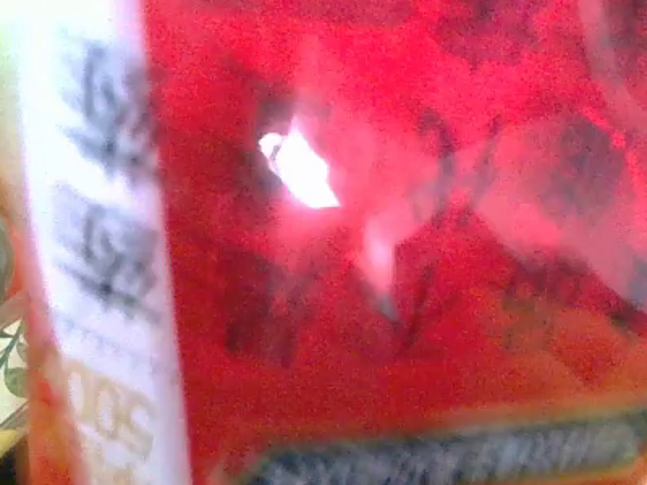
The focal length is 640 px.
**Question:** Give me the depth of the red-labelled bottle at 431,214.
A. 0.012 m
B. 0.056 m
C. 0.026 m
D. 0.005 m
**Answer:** B. 0.056 m

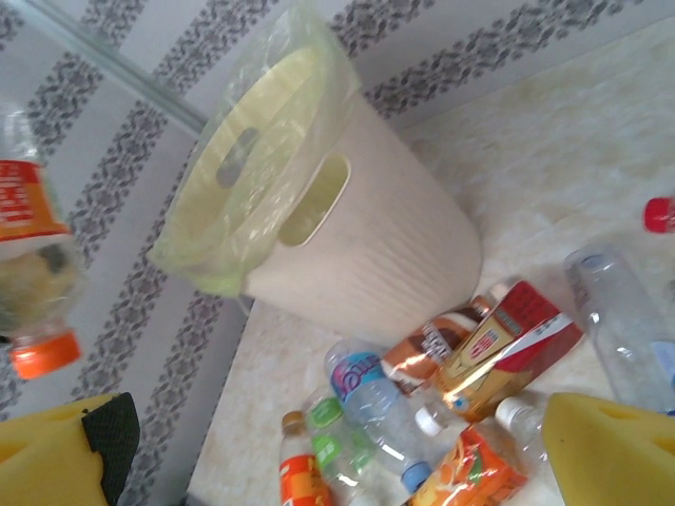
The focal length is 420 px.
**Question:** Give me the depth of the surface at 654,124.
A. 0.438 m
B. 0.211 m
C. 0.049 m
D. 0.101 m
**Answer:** A. 0.438 m

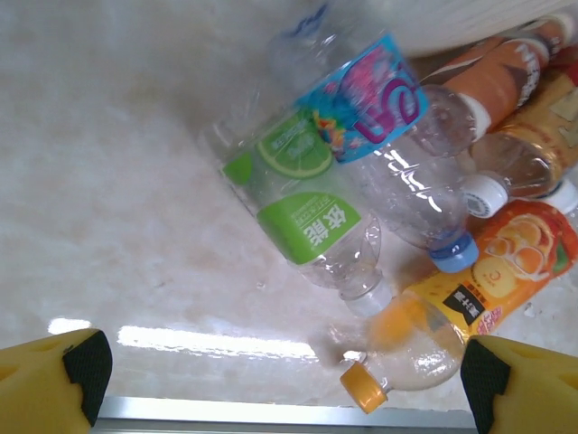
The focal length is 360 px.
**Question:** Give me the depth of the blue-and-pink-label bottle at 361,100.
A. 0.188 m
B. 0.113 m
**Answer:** A. 0.188 m

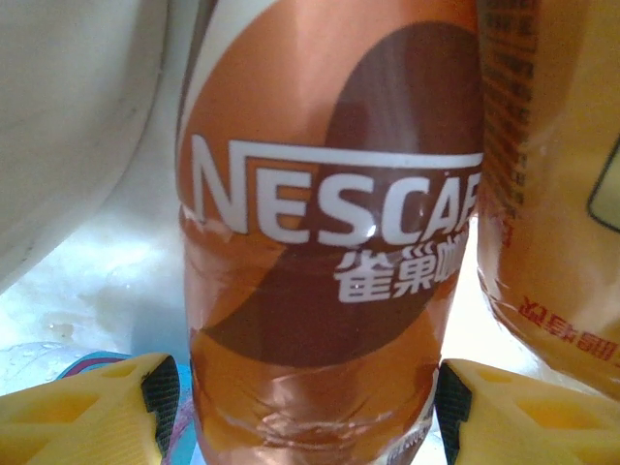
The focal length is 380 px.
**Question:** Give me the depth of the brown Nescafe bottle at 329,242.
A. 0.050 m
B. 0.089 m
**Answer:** A. 0.050 m

